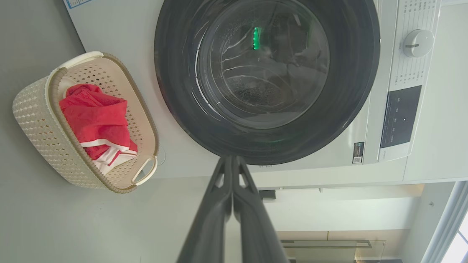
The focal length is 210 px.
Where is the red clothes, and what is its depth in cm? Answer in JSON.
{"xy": [96, 120], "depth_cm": 41.7}
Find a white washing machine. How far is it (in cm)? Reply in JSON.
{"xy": [395, 54], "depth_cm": 43.6}
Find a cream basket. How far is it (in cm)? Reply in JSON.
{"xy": [39, 120], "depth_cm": 34.8}
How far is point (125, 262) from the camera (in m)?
0.678
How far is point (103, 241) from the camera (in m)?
0.587
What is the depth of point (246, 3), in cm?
42.9
